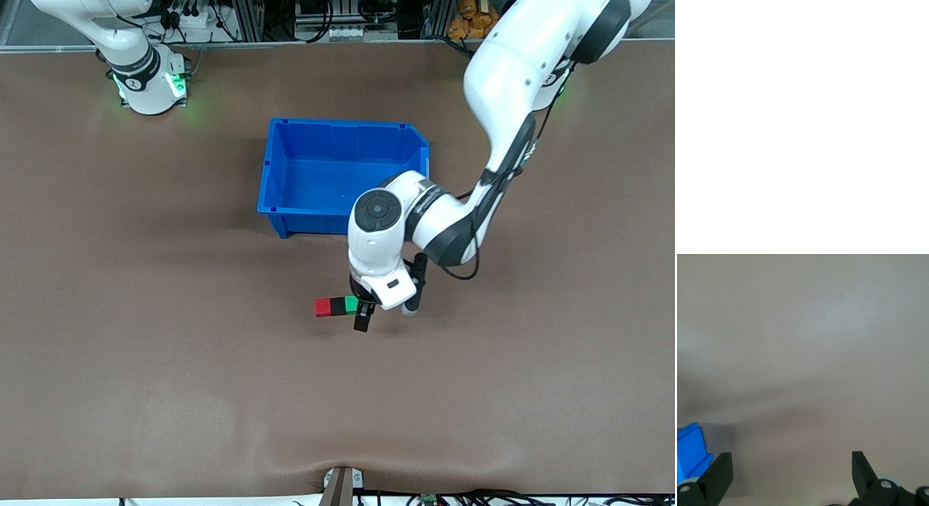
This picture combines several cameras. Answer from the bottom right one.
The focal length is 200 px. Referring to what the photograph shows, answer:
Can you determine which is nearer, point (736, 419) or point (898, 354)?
point (898, 354)

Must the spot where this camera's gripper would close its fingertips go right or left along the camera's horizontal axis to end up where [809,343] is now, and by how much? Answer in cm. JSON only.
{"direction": "right", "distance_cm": 2.8}

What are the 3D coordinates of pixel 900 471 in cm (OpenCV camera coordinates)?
(31.8, 29.9, 65.1)

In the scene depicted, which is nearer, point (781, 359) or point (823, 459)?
point (781, 359)

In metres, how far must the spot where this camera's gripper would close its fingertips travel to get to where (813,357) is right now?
0.47

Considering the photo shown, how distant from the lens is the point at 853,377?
614 millimetres

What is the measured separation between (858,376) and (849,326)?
151 mm

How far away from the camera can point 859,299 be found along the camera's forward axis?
0.58 metres

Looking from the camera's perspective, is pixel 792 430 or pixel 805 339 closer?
pixel 805 339

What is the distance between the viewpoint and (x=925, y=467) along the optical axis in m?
0.64

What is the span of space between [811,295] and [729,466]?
0.54 m

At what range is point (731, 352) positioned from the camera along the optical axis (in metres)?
0.63

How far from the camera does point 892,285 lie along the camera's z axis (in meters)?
0.56

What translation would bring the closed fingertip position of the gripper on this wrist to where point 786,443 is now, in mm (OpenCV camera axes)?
(-46, 147, 503)

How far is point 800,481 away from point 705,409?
1.313ft

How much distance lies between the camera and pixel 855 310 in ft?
1.91

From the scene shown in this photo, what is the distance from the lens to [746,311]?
0.61m

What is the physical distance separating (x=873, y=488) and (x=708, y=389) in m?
0.65

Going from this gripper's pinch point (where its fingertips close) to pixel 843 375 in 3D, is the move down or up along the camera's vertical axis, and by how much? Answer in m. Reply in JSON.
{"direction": "up", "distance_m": 0.074}

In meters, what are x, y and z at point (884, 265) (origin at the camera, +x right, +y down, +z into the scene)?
(0.228, -0.317, 0.556)

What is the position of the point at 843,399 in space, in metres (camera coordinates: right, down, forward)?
(0.126, 0.061, 0.628)

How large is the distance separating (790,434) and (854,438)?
206mm

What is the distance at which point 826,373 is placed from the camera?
61.9 centimetres

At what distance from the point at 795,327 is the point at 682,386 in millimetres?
414

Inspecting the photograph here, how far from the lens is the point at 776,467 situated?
683 millimetres
